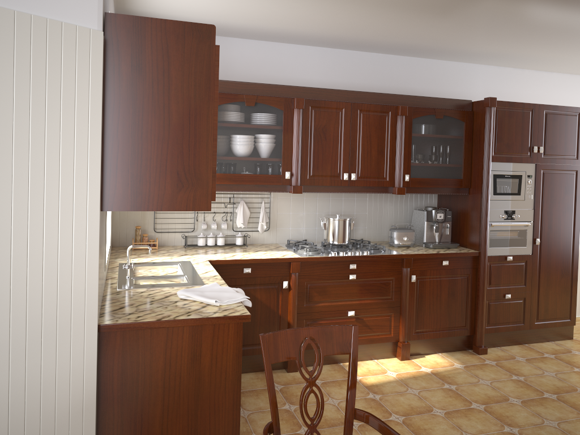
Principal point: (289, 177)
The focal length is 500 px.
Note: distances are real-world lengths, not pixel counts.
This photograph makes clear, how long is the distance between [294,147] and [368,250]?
3.23 ft

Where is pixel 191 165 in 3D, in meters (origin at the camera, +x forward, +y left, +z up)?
(2.08, 0.41, 0.05)

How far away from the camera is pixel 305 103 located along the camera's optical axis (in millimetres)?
3648

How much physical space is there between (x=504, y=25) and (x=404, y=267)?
1.84m

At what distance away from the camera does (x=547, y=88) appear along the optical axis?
16.1 ft

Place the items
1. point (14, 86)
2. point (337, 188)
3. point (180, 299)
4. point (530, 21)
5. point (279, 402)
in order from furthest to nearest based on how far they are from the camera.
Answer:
1. point (337, 188)
2. point (530, 21)
3. point (279, 402)
4. point (180, 299)
5. point (14, 86)

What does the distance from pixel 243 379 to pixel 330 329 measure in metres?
2.01

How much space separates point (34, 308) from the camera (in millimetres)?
1730

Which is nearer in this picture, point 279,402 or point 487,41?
point 279,402

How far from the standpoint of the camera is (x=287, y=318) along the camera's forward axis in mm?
3539

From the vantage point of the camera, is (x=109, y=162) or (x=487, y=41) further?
(x=487, y=41)

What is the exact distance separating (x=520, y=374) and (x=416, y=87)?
2.44 m

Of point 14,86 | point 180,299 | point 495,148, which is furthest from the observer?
point 495,148

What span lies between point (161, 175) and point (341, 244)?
7.49 ft

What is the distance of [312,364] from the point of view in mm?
3634

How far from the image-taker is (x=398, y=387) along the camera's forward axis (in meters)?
3.33

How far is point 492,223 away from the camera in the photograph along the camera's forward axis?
13.3 ft

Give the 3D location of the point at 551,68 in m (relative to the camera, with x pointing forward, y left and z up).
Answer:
(4.73, -2.47, 1.03)

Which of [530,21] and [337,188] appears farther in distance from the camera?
[337,188]

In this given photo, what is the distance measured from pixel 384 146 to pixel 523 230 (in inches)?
55.8

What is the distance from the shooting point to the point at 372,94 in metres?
3.83

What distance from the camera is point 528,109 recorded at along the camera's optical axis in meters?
4.14

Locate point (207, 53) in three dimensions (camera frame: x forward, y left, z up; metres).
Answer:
(2.08, 0.34, 0.52)
